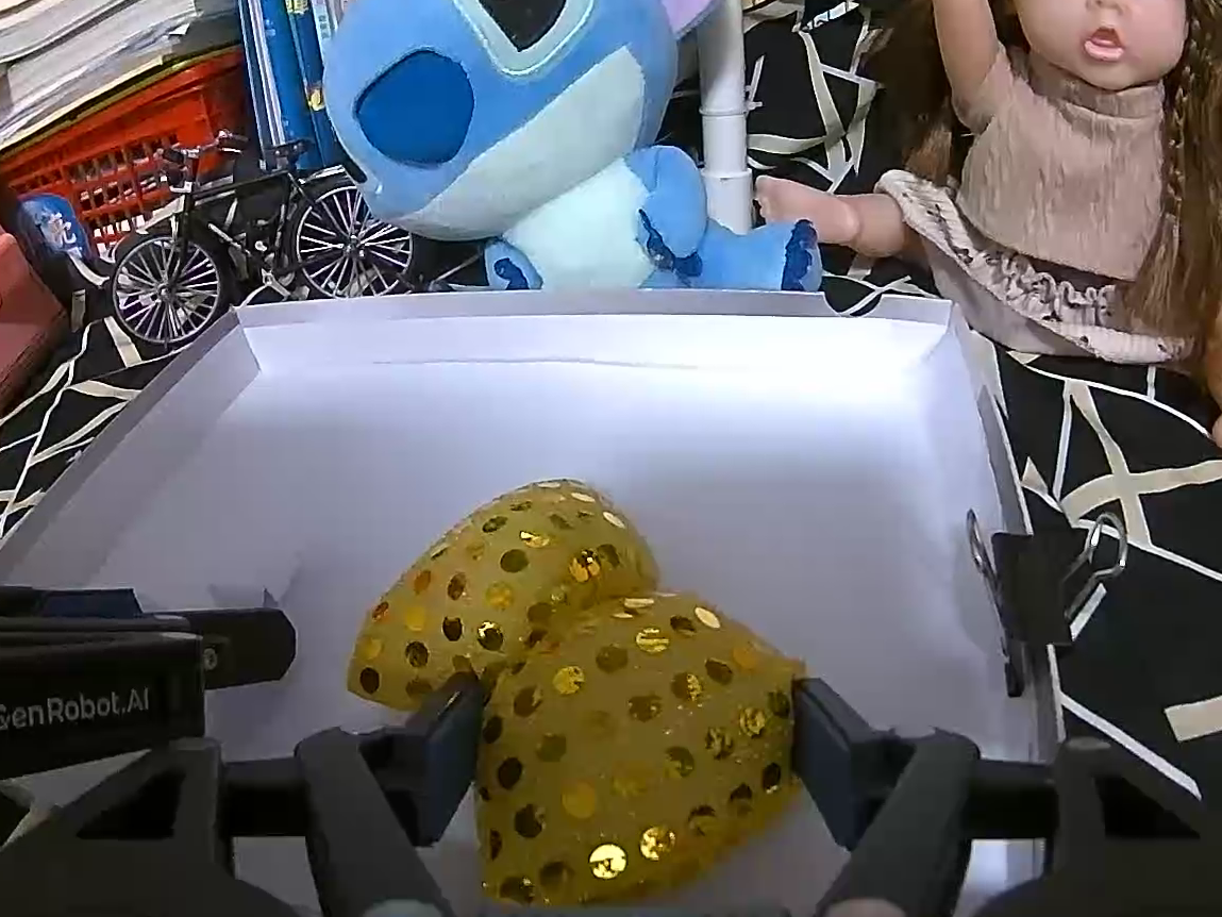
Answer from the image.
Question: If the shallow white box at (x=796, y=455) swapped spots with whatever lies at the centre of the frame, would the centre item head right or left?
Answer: Right

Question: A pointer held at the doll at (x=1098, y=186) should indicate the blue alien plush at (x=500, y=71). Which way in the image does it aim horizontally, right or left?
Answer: Left

